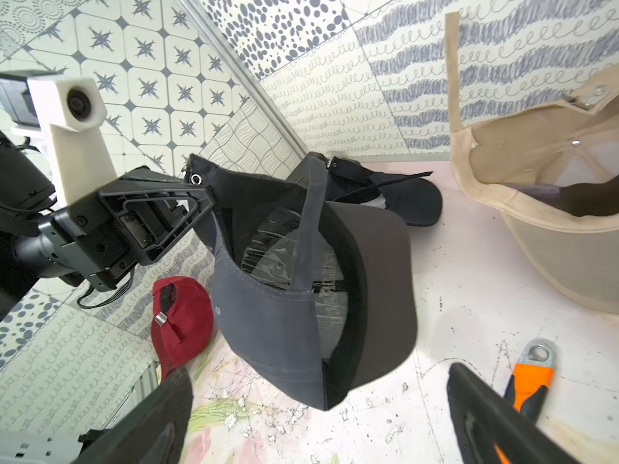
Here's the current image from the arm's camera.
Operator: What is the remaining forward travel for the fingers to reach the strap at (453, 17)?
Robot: 34.2 centimetres
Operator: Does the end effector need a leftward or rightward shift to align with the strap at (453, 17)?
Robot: right
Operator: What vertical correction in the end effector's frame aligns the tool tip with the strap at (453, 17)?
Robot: up by 16.3 centimetres
